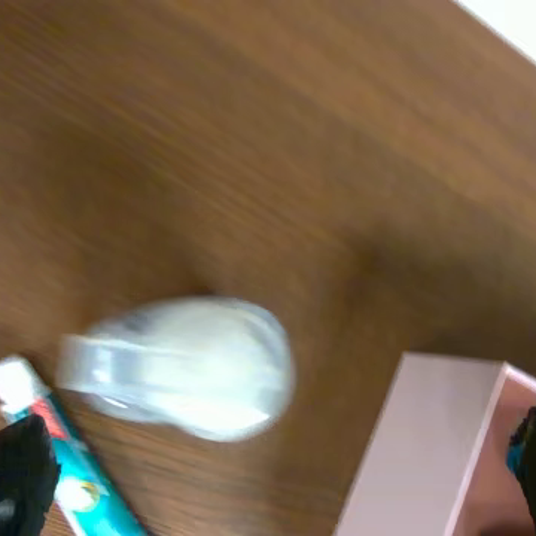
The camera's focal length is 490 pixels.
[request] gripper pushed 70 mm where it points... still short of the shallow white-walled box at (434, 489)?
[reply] yes
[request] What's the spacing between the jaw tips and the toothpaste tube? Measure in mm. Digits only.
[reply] 202
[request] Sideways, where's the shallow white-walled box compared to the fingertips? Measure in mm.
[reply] right by 73
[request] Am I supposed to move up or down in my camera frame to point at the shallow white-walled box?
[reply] down
